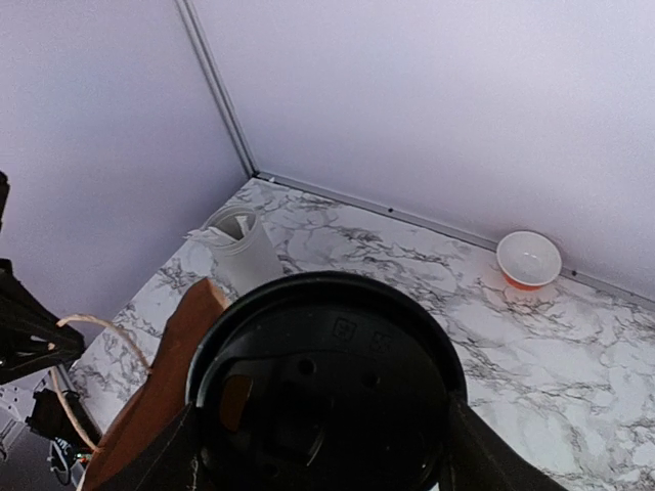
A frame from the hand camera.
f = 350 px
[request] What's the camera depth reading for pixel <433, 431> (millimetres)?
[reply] around 85 millimeters
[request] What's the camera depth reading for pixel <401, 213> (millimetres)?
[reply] around 743 millimeters
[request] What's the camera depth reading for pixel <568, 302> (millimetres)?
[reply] around 502 millimeters
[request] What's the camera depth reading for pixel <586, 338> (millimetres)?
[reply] around 451 millimeters
